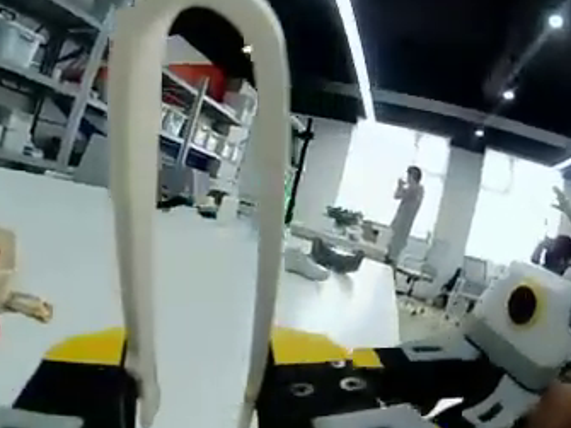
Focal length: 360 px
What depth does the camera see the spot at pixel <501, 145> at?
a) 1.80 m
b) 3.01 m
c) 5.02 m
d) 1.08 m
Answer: c
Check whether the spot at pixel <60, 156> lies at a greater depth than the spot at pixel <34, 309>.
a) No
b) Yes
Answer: b
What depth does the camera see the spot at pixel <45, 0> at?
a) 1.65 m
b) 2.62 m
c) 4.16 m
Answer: a
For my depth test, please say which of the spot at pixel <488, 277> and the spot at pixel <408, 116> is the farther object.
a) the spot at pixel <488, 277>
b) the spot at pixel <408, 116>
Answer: b
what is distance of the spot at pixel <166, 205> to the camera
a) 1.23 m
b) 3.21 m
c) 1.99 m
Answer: a
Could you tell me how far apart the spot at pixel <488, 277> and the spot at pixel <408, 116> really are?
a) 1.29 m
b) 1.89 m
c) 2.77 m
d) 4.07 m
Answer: c
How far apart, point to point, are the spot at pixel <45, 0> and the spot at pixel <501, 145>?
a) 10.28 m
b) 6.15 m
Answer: b
